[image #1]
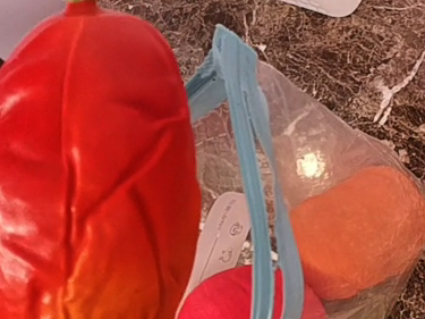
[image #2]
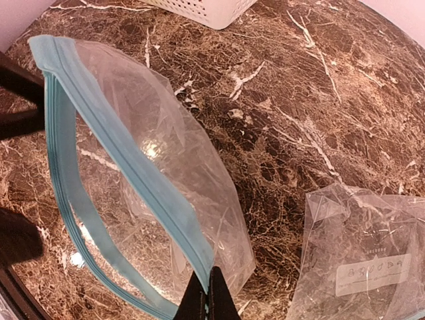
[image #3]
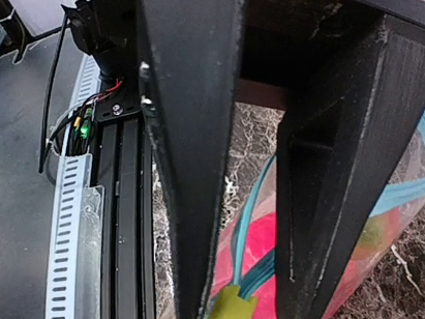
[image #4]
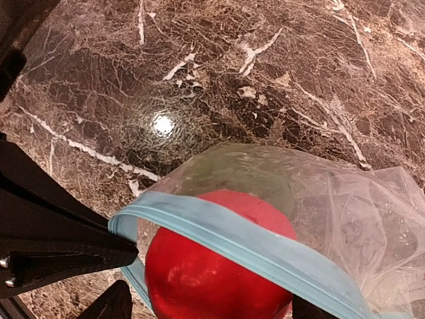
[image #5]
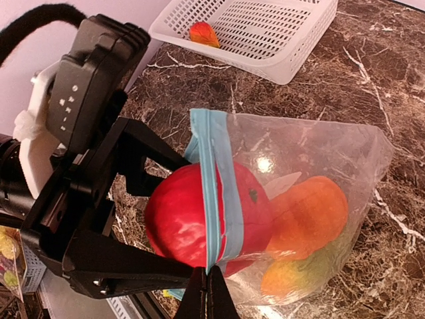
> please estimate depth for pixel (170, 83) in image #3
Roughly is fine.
It's 62mm away.
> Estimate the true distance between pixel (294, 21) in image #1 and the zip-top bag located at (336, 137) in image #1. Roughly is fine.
I get 121mm.
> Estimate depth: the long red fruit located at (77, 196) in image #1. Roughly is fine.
67mm, roughly.
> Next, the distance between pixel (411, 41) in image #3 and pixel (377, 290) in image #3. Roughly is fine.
roughly 271mm
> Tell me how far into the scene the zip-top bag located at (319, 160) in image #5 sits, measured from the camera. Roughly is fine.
267mm from the camera.
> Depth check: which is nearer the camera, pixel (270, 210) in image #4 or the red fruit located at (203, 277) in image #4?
The red fruit located at (203, 277) in image #4 sits closer.
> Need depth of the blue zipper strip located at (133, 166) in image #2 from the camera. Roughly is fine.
About 64mm.
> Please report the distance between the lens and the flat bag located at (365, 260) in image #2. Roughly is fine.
The depth is 188mm.
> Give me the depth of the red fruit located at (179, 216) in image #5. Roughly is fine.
Maybe 109mm.
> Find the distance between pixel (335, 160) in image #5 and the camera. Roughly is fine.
Pixel (335, 160) in image #5 sits about 256mm away.
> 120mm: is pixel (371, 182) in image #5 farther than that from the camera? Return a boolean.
true
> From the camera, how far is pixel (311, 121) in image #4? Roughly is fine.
I'd say 211mm.
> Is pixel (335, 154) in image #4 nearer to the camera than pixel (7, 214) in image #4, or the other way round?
That would be pixel (7, 214) in image #4.
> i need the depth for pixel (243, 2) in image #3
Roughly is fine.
I'd estimate 61mm.
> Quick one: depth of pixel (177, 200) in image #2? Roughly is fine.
I'd say 72mm.
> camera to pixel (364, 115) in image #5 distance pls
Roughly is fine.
256mm, roughly.
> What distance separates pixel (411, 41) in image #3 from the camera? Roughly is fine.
66mm from the camera.
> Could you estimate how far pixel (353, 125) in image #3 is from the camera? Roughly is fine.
Maybe 70mm.
